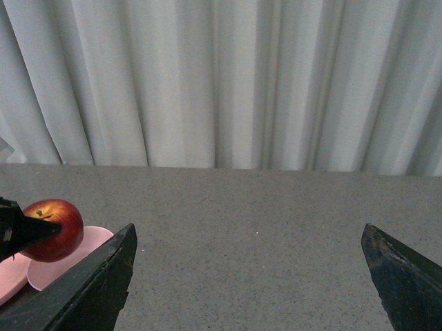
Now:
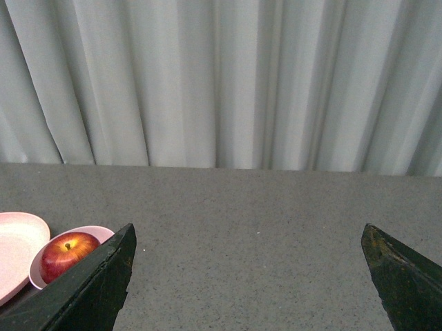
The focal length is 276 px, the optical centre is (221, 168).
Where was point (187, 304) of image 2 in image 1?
[186, 304]
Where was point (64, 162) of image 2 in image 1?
[63, 162]
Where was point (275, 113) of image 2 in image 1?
[274, 113]
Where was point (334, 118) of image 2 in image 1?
[333, 118]
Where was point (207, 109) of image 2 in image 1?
[206, 110]
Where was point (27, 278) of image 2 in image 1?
[25, 278]
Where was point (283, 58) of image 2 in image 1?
[282, 58]
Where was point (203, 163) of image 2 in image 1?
[202, 163]
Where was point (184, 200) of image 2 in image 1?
[183, 200]
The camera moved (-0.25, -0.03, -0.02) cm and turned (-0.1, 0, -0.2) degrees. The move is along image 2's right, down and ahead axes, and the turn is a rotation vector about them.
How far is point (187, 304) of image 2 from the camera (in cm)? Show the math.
Same point in image 1: (186, 304)
Lens distortion: small
Corrected for the turn = (186, 304) rotated by (0.1, 0, 0.2) degrees = (186, 303)
Shift in x = 186 − 187 = -1 px, too small to triangulate
Depth ≈ 38.4 cm
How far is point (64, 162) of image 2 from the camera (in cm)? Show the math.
Same point in image 1: (63, 162)
Lens distortion: small
Corrected for the turn = (63, 162) rotated by (0.1, 0, 0.2) degrees = (63, 161)
Shift in x = 63 − 64 = -1 px, too small to triangulate
Depth ≈ 72.4 cm
